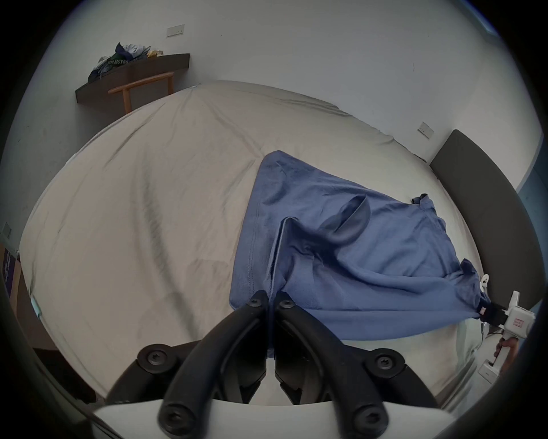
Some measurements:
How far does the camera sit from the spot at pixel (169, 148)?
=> About 0.286 meters.
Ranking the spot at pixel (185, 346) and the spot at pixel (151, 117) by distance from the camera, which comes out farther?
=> The spot at pixel (151, 117).
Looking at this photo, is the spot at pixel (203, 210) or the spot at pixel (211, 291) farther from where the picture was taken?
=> The spot at pixel (203, 210).
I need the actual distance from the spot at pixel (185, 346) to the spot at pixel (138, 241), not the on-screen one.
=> About 0.181 meters.
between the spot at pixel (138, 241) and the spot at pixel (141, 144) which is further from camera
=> The spot at pixel (141, 144).
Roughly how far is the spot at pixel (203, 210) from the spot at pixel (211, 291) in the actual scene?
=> About 0.113 meters.
